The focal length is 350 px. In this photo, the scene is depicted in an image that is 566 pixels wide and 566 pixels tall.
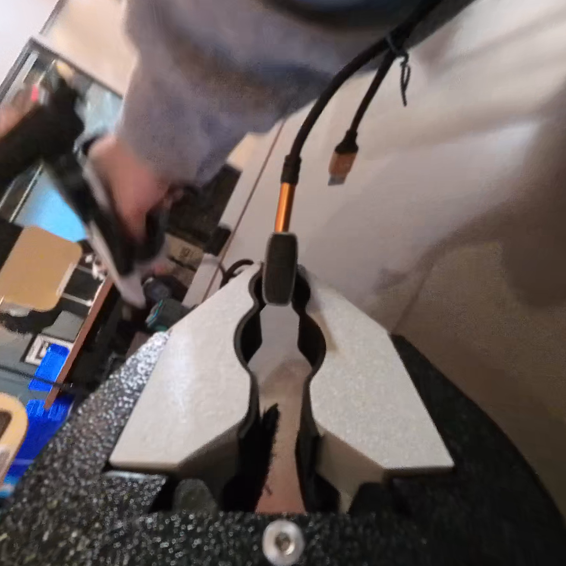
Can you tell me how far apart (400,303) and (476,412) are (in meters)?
0.124

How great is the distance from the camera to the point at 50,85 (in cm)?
22.4

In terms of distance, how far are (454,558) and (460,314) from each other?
0.127 m

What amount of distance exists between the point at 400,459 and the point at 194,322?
0.063 metres

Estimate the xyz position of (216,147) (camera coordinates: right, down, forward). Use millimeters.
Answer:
(-41, -83, 223)

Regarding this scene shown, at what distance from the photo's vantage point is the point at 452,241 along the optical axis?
0.182 m

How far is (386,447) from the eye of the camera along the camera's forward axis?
0.065 meters

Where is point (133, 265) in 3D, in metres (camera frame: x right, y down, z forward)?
(-0.126, -0.012, 0.296)

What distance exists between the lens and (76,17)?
3639mm

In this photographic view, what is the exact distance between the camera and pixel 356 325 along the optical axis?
0.098 meters

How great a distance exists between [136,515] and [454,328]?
146mm

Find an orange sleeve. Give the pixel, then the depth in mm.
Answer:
(287, 206), 137 mm

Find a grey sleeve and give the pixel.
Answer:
(246, 0)

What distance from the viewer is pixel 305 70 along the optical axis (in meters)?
0.163

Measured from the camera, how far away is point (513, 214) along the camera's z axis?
16.0 cm

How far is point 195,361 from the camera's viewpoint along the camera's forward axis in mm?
84
